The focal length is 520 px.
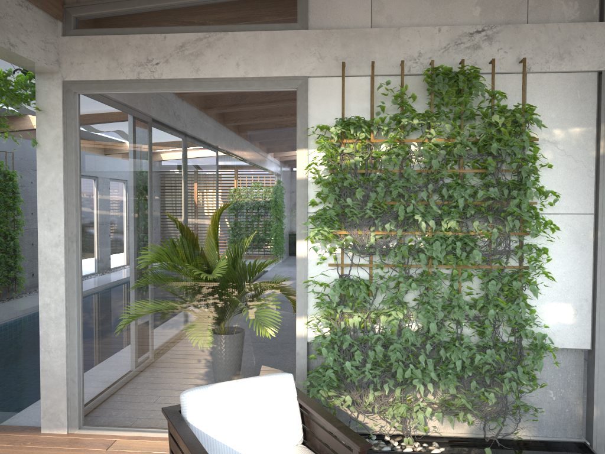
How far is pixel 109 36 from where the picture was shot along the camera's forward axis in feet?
12.5

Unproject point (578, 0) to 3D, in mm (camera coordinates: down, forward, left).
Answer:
(-1539, 3558, -1872)

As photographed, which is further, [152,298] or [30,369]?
[30,369]

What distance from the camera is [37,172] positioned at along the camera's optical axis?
3915mm

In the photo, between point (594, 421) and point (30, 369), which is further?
point (30, 369)

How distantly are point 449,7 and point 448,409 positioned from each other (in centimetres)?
277

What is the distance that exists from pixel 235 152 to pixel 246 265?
2.71 feet

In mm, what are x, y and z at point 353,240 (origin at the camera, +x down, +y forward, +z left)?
(89, 3503, -338)

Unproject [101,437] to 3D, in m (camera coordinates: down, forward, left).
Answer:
(1.57, 3.92, 1.50)

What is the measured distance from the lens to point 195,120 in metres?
3.85

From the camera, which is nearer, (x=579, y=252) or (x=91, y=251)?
(x=579, y=252)

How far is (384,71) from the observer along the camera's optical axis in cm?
366

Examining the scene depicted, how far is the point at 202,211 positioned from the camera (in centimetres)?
387

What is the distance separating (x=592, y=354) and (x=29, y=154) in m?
10.4

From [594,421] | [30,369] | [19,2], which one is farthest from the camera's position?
[30,369]

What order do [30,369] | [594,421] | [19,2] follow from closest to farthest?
[19,2]
[594,421]
[30,369]

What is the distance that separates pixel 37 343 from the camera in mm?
6935

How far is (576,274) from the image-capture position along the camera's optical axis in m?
3.63

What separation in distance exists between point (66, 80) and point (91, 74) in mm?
200

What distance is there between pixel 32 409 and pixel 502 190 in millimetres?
4223

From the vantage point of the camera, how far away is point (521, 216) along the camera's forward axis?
351 cm

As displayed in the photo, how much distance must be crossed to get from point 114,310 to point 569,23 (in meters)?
3.82

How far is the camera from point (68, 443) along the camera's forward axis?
3810mm
